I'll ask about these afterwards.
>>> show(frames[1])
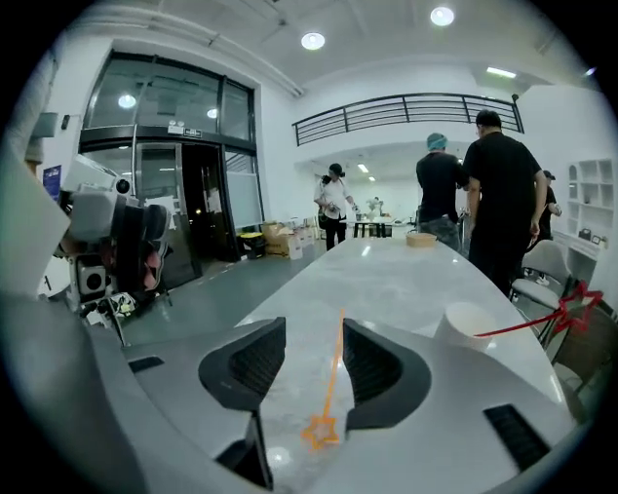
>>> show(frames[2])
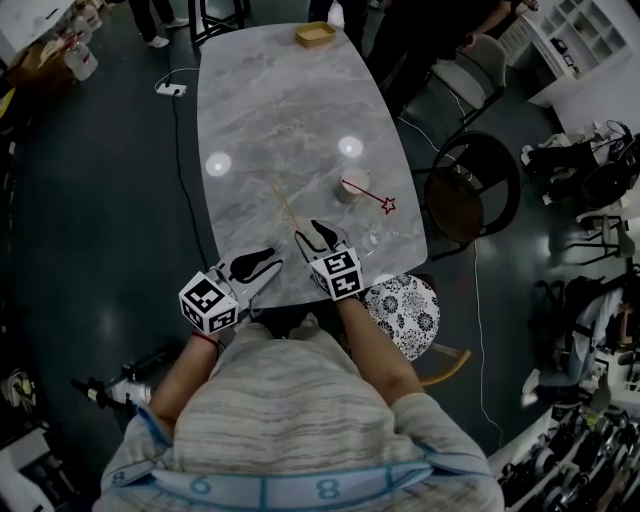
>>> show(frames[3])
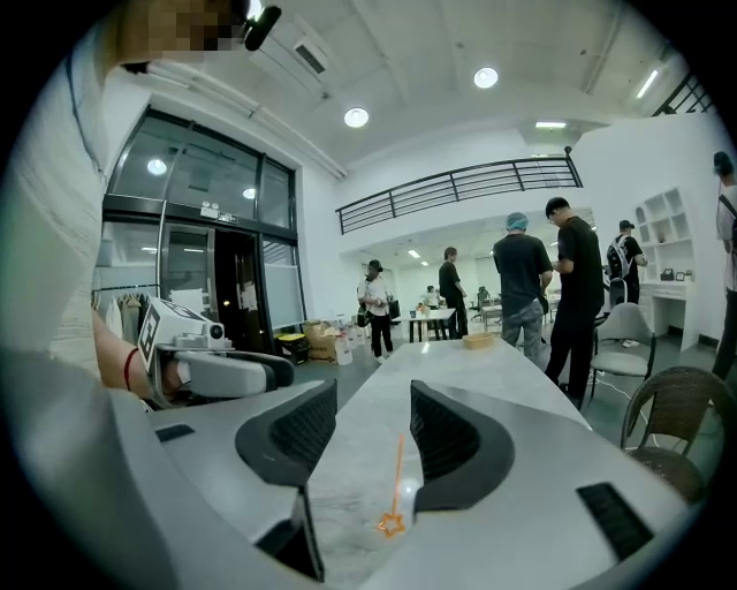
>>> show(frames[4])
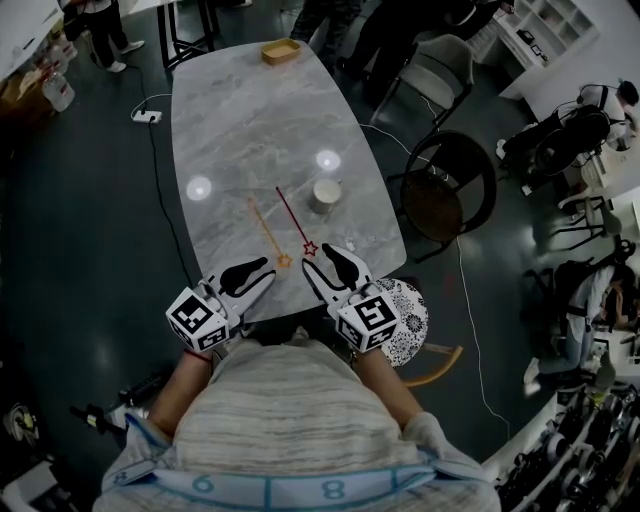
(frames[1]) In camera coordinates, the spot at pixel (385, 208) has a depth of 16.1 ft.
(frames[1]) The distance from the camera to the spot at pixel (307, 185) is 13.8 ft.
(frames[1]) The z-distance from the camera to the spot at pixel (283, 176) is 11.3 ft.
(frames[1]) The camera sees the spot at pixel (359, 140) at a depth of 9.4 ft.
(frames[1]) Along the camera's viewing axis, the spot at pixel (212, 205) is 9.1 ft out.
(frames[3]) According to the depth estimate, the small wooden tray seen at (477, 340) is 2.7 ft from the camera.
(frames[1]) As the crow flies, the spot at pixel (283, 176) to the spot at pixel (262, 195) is 2.4 ft.
